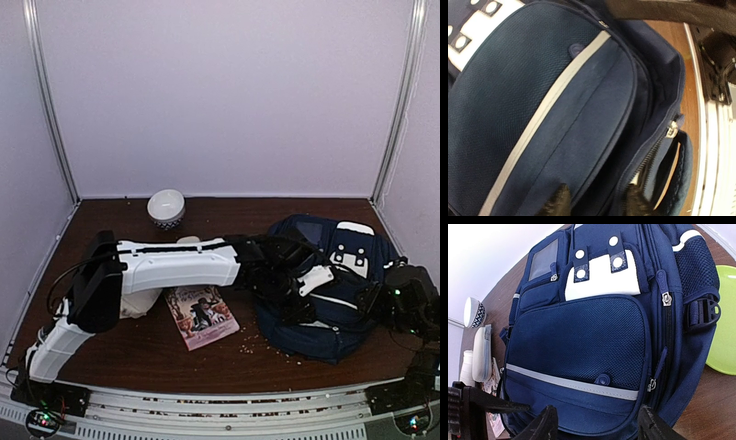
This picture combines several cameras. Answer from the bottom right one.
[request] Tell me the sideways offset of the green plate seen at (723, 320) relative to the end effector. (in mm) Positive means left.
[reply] -166
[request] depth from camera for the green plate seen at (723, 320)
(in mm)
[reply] 149
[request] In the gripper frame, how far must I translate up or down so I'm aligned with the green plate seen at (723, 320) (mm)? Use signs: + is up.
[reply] 40
